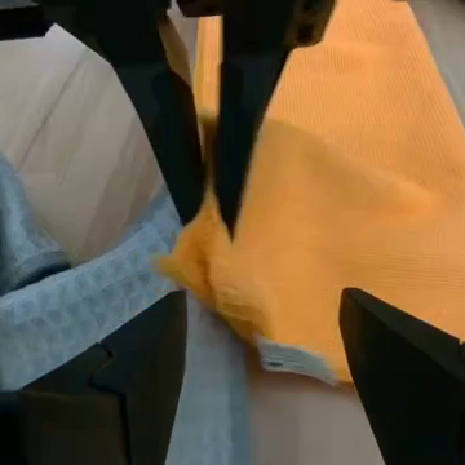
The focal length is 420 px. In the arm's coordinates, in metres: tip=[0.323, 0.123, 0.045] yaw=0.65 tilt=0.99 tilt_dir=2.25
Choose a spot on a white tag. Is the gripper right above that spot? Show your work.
White tag: at (286, 357)
Going straight down, the gripper lands at: (257, 376)
Offset right in the image: about 0.010 m
Offset up in the image: about 0.003 m
Image right, in the arm's axes = (cos(yaw), sin(yaw)) = (cos(0.65), sin(0.65)) = (0.796, 0.605)
Image up, in the arm's axes = (-sin(yaw), cos(yaw)) = (-0.605, 0.796)
Move = offset right * image right + offset up * image up = 0.010 * (0.796, 0.605) + 0.003 * (-0.605, 0.796) = (0.006, 0.008) m
New position = tip + move = (0.323, 0.123) + (0.006, 0.008) = (0.329, 0.131) m
Distance to move = sqrt(0.006^2 + 0.008^2) = 0.010 m
Lined up (within 0.02 m)? 0.010 < 0.02, so yes
